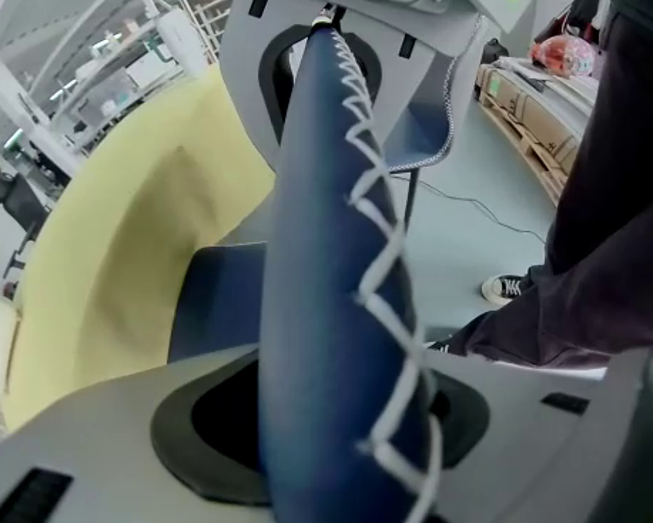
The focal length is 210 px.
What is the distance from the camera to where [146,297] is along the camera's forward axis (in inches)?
8.92

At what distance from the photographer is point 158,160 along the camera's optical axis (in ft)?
0.813

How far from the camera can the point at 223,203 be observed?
16.45 inches

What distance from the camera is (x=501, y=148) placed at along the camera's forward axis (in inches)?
39.62

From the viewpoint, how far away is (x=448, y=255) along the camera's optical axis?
2.870 feet

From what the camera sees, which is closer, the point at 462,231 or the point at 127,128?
the point at 127,128

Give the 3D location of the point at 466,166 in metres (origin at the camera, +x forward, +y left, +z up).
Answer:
(1.014, -0.788, 0.511)

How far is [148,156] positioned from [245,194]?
0.284 meters

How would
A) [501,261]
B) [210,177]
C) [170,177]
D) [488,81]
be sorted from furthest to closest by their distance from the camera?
[488,81] → [501,261] → [210,177] → [170,177]

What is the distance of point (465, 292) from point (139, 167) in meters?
1.063

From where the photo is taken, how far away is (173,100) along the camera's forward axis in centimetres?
40.3

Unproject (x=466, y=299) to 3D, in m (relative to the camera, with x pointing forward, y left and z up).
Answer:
(0.803, -0.571, -0.167)

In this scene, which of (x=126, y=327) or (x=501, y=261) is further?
(x=501, y=261)

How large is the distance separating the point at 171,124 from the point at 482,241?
3.752 feet

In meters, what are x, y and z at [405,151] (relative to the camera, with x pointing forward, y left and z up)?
(0.566, -0.236, 0.318)

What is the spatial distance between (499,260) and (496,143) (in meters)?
0.814

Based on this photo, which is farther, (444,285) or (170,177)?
(444,285)

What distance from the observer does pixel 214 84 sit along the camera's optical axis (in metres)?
0.371

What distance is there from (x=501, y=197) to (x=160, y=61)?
7.946 ft

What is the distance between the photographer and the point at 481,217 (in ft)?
2.931

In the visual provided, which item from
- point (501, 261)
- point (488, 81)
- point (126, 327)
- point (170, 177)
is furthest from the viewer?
point (488, 81)

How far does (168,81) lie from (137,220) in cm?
187.7

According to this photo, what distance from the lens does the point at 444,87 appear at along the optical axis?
1.083 feet
